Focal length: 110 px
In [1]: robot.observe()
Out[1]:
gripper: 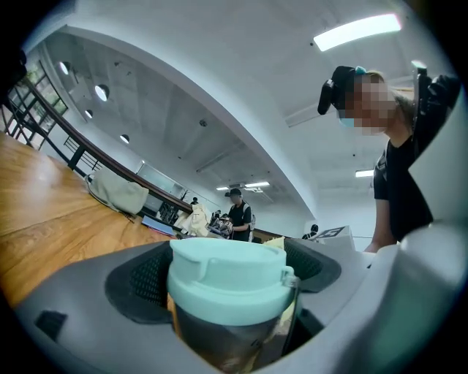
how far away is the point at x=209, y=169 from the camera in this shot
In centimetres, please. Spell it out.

five hundred seventy-six centimetres

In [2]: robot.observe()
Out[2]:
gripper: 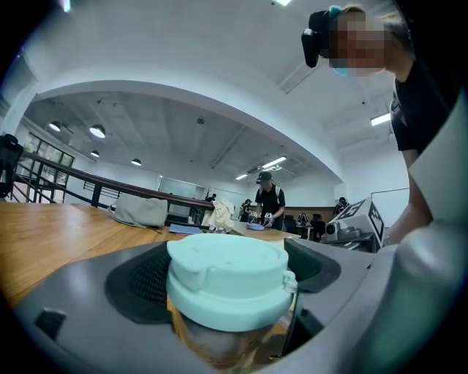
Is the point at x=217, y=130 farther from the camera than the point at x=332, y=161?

yes

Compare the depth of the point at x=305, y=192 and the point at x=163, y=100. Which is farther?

the point at x=305, y=192

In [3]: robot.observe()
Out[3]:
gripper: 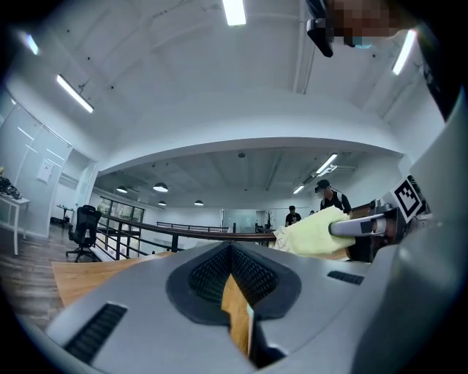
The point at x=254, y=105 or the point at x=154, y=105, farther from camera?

the point at x=154, y=105

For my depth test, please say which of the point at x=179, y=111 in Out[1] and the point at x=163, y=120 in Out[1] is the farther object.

the point at x=163, y=120 in Out[1]

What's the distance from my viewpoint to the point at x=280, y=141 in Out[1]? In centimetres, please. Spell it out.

one hundred ninety-three centimetres

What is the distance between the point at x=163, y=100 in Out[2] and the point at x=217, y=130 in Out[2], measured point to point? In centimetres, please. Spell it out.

two hundred two centimetres

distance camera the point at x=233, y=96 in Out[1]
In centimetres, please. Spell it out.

one hundred twenty-nine centimetres

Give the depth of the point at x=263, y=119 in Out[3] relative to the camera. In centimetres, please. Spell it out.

one hundred forty-nine centimetres

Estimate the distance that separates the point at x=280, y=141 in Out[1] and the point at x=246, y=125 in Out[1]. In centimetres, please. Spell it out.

ninety-two centimetres

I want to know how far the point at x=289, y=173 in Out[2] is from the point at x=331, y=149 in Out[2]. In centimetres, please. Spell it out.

two hundred fourteen centimetres

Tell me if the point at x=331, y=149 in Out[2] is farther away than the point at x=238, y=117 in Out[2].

yes

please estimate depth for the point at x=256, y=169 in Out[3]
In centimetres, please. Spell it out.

four hundred eighty-six centimetres

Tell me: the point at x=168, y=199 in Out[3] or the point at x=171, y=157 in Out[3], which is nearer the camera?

the point at x=171, y=157 in Out[3]

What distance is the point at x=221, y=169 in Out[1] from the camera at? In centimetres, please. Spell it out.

five hundred thirty-one centimetres

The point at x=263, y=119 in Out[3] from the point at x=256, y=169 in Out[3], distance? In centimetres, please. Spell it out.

three hundred forty-four centimetres

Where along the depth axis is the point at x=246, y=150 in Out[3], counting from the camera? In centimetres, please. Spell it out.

three hundred eighty-three centimetres

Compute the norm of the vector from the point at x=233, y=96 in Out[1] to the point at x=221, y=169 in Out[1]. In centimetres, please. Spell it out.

four hundred seven centimetres

